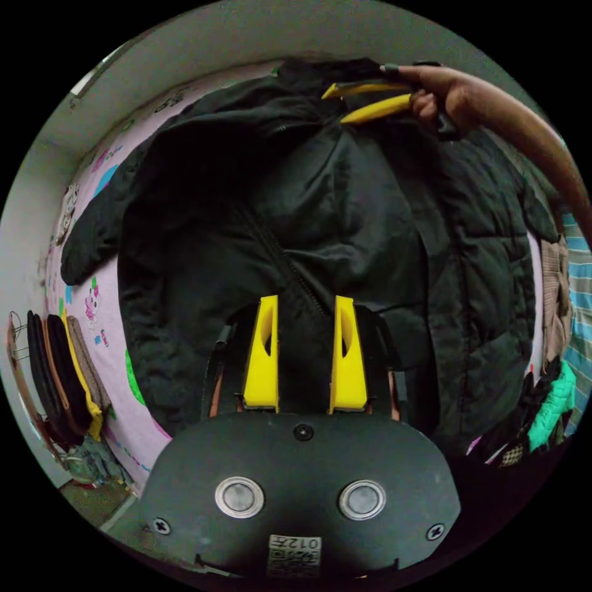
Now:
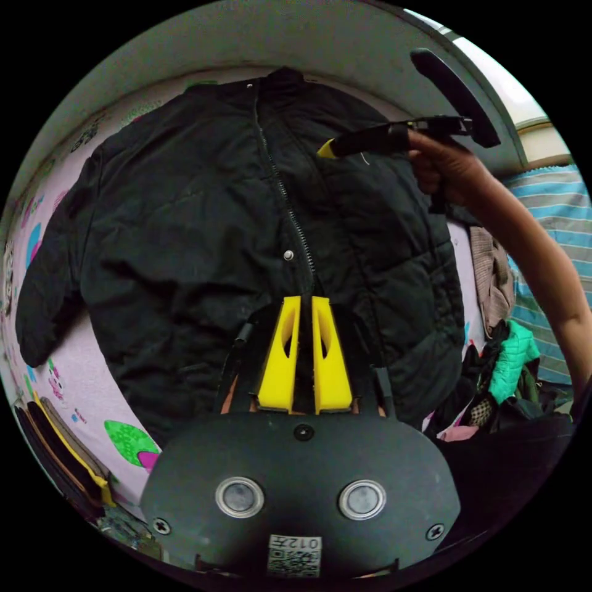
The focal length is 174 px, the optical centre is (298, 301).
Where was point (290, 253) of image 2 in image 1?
moved
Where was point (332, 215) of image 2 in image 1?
[424, 174]
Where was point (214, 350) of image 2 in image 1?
[285, 273]
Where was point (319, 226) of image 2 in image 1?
[412, 180]
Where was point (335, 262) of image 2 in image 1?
[428, 214]
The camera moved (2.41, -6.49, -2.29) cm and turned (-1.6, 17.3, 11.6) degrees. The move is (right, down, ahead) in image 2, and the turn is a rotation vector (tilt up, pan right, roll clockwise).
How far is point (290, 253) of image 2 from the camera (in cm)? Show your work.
Match in image 1: it moved, so can't triangulate
Depth ≈ 15.6 cm
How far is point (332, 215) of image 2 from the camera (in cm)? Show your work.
Match in image 1: (424, 174)
Lens distortion: too large to triangulate
Depth ≈ 17.1 cm
